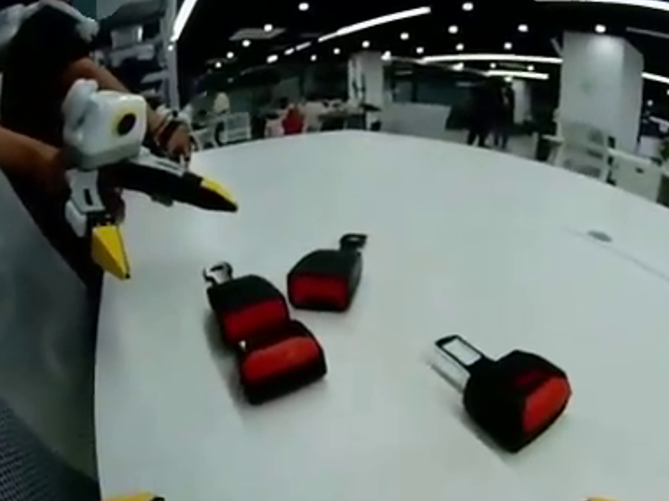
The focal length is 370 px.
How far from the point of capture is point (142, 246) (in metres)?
0.474

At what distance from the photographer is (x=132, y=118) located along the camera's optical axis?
1.009ft

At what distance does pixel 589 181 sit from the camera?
89.8 centimetres

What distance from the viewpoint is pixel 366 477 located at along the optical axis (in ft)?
0.503

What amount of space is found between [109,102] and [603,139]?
344.3 cm

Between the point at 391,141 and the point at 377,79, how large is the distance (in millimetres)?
5155

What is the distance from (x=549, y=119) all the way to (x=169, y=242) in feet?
19.534

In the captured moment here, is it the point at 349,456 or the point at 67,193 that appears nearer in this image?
the point at 349,456

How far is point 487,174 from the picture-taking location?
2.703 ft

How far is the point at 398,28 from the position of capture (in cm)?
555.1

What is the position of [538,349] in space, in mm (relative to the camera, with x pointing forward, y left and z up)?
(235, -149, -67)

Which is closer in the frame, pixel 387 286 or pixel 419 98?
pixel 387 286

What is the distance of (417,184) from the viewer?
701 millimetres

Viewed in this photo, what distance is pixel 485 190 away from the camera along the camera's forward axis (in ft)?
2.220

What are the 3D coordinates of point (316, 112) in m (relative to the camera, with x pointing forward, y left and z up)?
(5.386, 0.296, 2.106)

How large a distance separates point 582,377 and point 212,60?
6.842 meters

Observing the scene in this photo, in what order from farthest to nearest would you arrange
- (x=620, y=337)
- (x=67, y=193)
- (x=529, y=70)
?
(x=529, y=70)
(x=67, y=193)
(x=620, y=337)

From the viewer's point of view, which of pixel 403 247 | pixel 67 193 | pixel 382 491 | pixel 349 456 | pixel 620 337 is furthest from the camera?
pixel 403 247

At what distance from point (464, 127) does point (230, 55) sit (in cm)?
409.4

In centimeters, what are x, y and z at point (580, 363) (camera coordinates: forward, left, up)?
(21.6, -17.8, -7.4)

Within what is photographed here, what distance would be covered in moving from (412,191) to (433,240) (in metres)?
0.234

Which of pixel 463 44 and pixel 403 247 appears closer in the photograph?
pixel 403 247

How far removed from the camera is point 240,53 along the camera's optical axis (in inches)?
225.18
